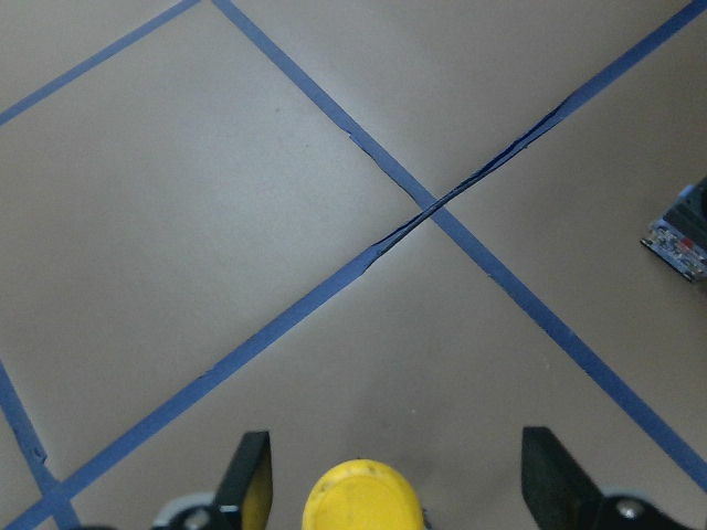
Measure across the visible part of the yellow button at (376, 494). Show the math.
Actual size ≈ 3.4 cm
Opposite edges: (309, 494), (415, 494)
Size in the image = 415 - 309 = 106 px
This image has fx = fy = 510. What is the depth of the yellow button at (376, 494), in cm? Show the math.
Distance from the camera = focal length * actual size / size in the image = 510 * 3.4 / 106 = 16.4 cm
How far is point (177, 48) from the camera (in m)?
0.344
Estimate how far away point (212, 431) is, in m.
0.249
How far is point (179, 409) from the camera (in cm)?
25.4
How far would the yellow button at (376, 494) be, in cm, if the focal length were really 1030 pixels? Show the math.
Distance from the camera = focal length * actual size / size in the image = 1030 * 3.4 / 106 = 33.0 cm
